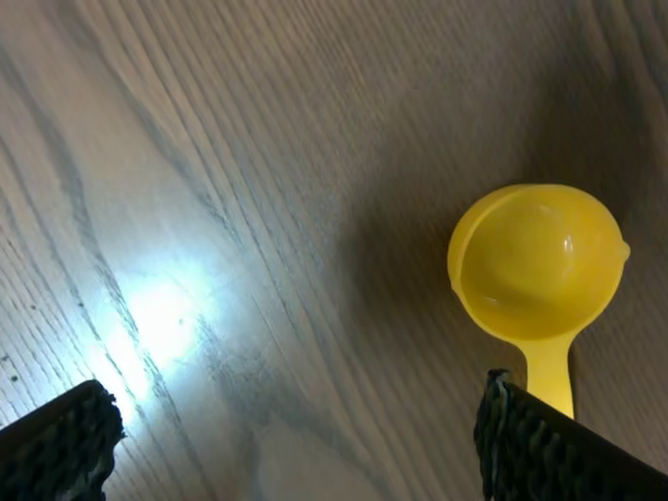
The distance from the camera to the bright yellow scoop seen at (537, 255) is 20.2 cm.
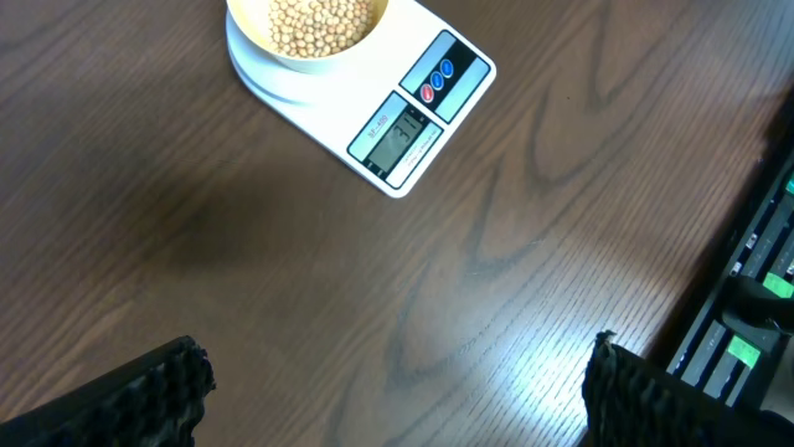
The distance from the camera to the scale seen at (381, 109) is 34.2 cm.
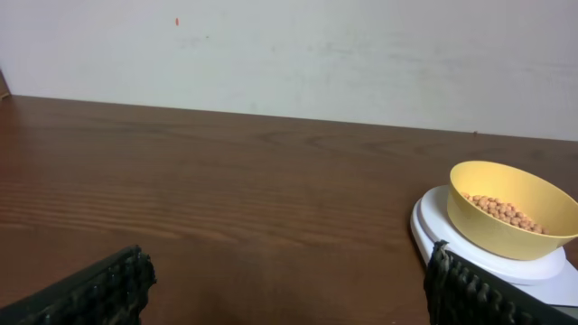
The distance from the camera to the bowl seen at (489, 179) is 34.0 cm.
